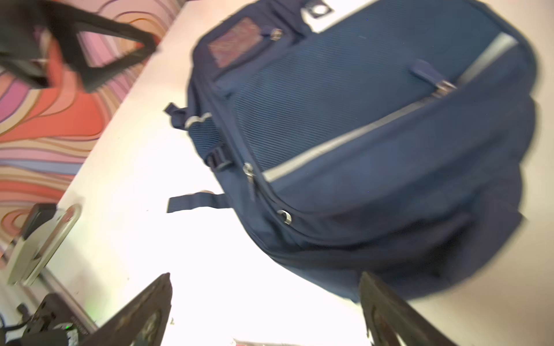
What is the full left/right, up/down, forward/back move of the jaws toward the backpack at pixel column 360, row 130? Report lengths in meters.
right 0.079, up 0.042 and forward 0.109
